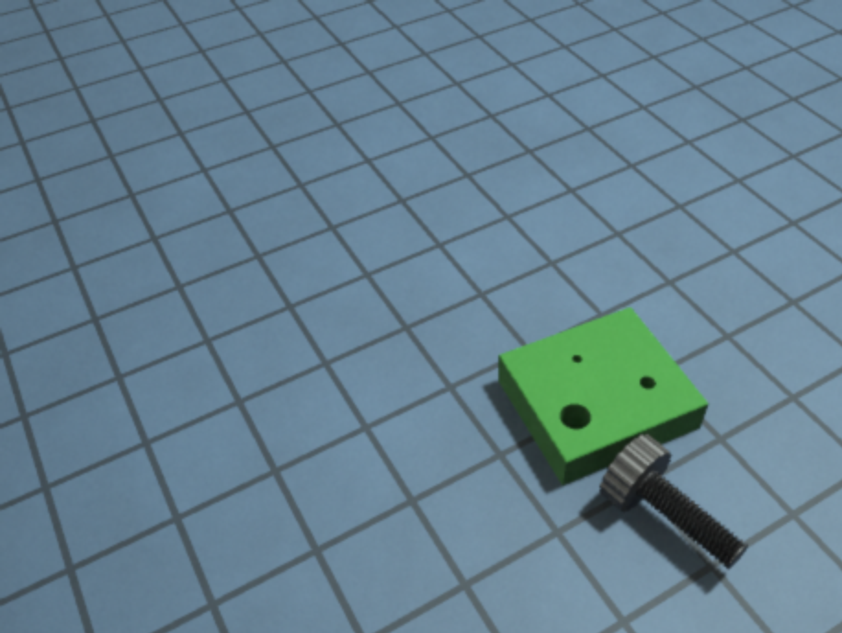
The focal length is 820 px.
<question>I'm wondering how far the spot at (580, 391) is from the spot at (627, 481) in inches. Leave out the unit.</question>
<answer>1.9</answer>
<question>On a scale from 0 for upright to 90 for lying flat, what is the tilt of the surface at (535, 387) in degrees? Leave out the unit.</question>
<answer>90</answer>
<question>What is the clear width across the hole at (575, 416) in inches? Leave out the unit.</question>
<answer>0.5</answer>
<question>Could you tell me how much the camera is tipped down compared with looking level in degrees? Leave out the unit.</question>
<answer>47</answer>
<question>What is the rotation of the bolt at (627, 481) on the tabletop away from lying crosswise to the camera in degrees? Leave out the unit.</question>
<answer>50</answer>
